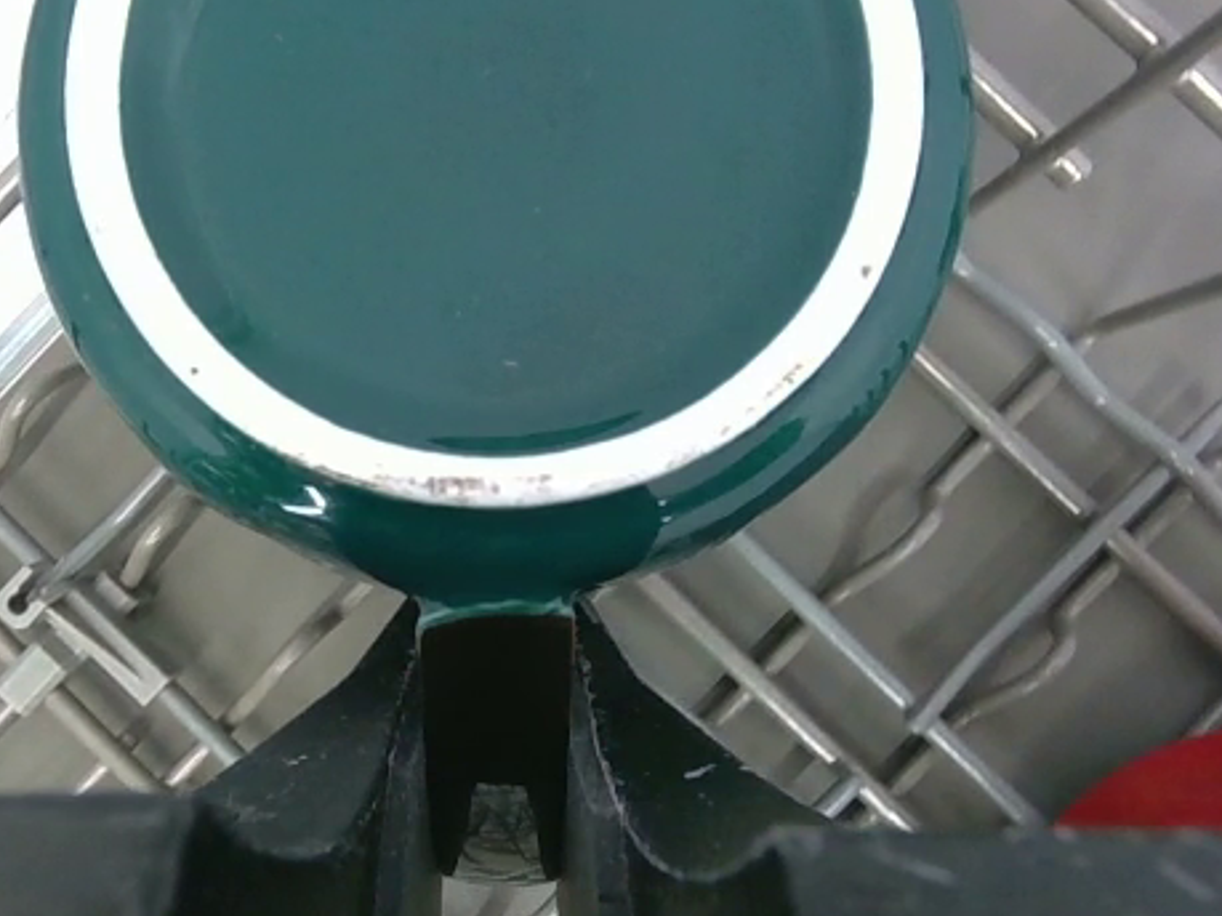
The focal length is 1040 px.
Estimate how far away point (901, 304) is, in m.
0.090
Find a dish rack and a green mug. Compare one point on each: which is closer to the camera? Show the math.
Dish rack: pixel (1055, 571), depth ≈ 16.7 cm
Green mug: pixel (493, 198), depth ≈ 8.9 cm
Depths: 8.9 < 16.7
Closer: green mug
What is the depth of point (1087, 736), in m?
0.168
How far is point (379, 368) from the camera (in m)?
0.087
